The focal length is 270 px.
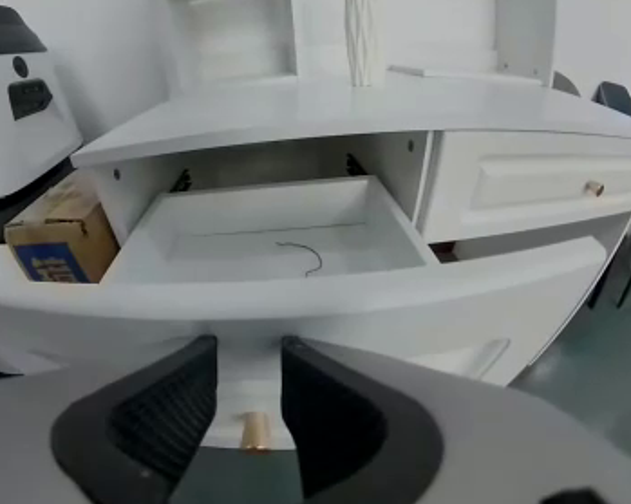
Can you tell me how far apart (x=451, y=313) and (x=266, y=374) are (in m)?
0.087

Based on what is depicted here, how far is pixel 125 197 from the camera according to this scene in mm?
294

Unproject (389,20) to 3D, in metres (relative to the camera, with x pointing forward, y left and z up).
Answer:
(0.635, -0.251, 0.644)

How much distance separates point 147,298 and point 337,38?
82.3 centimetres

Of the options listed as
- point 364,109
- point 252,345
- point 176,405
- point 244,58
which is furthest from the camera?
point 244,58

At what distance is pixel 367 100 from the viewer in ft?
1.009

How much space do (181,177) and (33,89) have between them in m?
0.424

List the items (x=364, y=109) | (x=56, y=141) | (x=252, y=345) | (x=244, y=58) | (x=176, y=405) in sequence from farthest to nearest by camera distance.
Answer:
(x=244, y=58) > (x=56, y=141) > (x=364, y=109) > (x=252, y=345) > (x=176, y=405)

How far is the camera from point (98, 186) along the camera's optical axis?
0.800ft

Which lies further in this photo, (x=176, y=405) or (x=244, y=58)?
(x=244, y=58)

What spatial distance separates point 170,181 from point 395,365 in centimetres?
47.3

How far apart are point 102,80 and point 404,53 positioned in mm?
939

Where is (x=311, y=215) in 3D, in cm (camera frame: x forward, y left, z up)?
(41.2, 0.4, 5.4)

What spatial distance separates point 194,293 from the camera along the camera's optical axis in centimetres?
10.7

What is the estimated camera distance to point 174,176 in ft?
1.484

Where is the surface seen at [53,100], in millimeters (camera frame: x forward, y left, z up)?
(410, 634, 365)

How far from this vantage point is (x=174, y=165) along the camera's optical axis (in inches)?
17.62

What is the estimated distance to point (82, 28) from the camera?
44.5 cm

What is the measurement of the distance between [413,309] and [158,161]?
432 mm

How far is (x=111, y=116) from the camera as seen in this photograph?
646mm

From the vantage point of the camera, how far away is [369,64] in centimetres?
37.8

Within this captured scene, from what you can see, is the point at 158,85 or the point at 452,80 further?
the point at 158,85

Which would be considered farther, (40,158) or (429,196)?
(40,158)
